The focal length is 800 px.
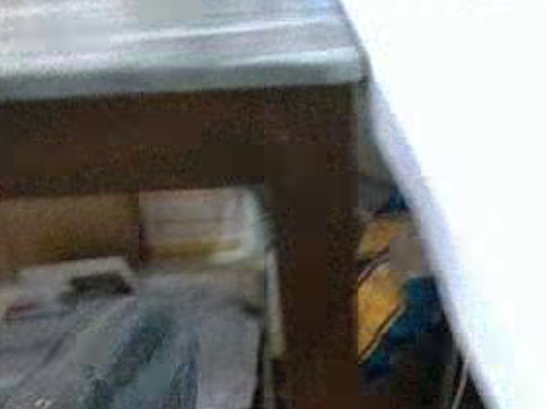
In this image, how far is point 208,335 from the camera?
3.332 feet

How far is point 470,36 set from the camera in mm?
543

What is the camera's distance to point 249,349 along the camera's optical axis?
3.239ft

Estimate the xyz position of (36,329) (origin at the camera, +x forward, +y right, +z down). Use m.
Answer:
(1.040, -0.294, 0.160)

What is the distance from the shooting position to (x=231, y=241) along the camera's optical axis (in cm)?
114.8

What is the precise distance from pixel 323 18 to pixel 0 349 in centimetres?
63.5

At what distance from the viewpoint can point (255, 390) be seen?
3.107ft

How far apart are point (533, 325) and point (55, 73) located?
1.163 feet

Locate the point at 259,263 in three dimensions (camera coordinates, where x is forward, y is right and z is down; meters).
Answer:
(1.103, -0.017, 0.081)

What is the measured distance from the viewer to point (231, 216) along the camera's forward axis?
3.719 feet

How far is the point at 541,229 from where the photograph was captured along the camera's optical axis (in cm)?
29.0

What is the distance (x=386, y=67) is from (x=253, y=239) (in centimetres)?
69.2

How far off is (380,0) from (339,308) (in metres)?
0.247

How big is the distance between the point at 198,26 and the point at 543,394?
16.59 inches

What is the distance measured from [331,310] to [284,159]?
0.137 metres

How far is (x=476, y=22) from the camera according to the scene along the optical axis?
576 mm

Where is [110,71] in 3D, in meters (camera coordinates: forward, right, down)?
(0.502, -0.094, -0.077)

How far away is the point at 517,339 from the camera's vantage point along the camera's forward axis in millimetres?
237
